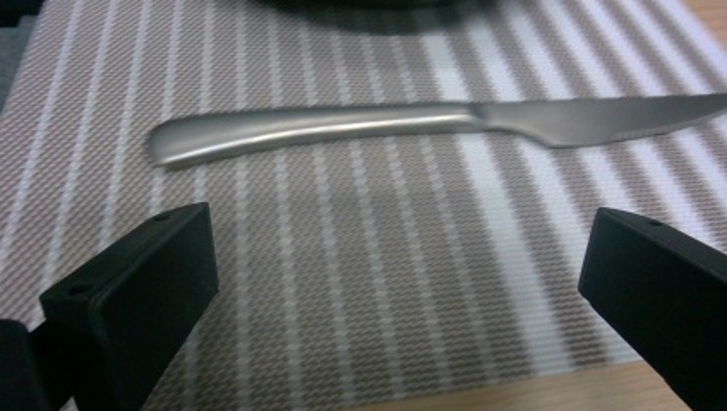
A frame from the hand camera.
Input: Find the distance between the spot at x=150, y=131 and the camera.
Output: 4.9 inches
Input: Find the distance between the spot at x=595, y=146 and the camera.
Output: 5.5 inches
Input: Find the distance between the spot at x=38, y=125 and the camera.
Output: 4.8 inches
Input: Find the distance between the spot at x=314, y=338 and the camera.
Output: 3.9 inches
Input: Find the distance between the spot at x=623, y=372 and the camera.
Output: 4.0 inches
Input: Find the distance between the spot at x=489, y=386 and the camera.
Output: 3.8 inches
